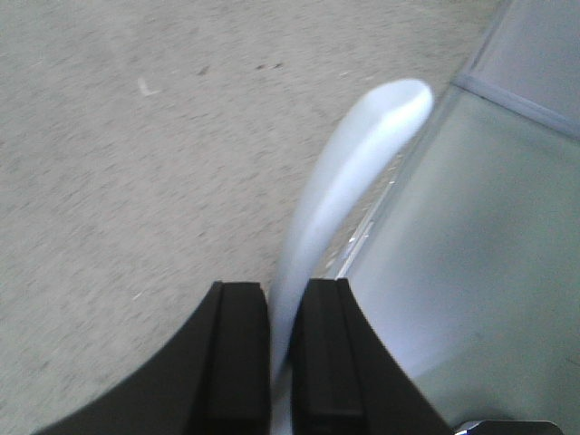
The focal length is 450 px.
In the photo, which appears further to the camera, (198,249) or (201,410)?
(198,249)

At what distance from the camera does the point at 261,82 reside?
40.8 centimetres

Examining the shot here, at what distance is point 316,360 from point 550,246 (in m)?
0.342

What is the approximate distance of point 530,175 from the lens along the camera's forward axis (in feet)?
1.246

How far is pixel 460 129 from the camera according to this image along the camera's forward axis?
400mm

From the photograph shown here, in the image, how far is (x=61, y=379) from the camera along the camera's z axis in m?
0.292

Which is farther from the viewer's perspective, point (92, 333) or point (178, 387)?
point (92, 333)

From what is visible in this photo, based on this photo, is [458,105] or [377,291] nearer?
[377,291]

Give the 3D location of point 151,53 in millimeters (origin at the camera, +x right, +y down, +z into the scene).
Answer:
(-120, -135, 423)

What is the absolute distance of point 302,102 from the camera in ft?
1.312

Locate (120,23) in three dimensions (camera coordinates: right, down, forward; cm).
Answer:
(-15.7, -17.1, 44.4)

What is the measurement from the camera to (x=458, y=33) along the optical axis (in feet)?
1.456

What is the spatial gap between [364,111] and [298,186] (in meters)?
0.276

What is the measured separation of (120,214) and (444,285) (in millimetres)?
256

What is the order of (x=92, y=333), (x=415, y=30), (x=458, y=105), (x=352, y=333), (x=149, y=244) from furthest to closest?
(x=415, y=30) → (x=458, y=105) → (x=149, y=244) → (x=92, y=333) → (x=352, y=333)

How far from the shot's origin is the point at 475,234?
14.23 inches

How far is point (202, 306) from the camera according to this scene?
0.320ft

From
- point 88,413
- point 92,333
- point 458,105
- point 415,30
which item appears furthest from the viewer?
point 415,30

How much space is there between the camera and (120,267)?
32.8cm

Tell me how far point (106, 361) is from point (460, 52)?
40.3 cm

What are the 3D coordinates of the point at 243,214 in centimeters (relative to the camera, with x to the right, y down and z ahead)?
(-2.9, 1.3, 35.0)

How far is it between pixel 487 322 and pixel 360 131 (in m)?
0.302

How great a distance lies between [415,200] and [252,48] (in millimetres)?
206
